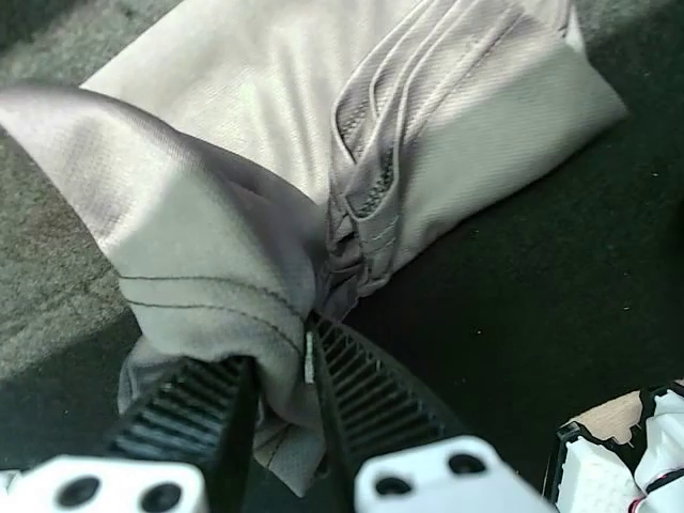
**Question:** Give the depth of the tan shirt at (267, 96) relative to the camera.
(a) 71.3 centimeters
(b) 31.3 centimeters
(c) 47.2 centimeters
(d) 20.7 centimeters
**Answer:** (d) 20.7 centimeters

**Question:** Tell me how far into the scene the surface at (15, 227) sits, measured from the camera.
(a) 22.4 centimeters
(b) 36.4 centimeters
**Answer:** (a) 22.4 centimeters

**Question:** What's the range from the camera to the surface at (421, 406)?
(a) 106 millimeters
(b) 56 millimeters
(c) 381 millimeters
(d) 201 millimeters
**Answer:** (a) 106 millimeters

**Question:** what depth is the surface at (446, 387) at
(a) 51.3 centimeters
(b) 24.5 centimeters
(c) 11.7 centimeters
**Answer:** (b) 24.5 centimeters

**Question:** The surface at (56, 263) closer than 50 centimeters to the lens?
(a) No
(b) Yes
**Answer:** (b) Yes

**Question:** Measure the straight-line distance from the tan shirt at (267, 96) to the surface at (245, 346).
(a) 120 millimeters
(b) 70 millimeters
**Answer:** (a) 120 millimeters

